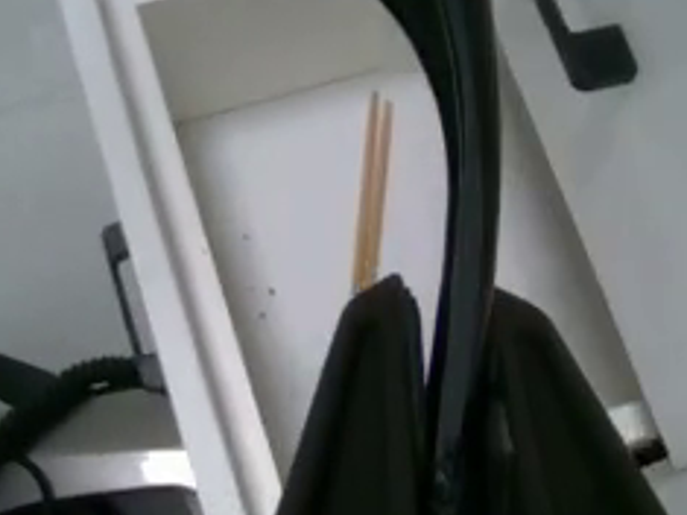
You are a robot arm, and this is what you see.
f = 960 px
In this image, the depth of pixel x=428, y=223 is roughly 62 cm.
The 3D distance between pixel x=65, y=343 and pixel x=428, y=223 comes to 51 cm.
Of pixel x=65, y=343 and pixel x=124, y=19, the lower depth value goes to pixel x=124, y=19.
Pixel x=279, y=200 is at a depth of 64 cm.
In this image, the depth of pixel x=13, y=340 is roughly 99 cm.
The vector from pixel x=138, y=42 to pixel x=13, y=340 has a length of 55 cm.
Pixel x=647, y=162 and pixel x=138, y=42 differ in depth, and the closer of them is pixel x=647, y=162.
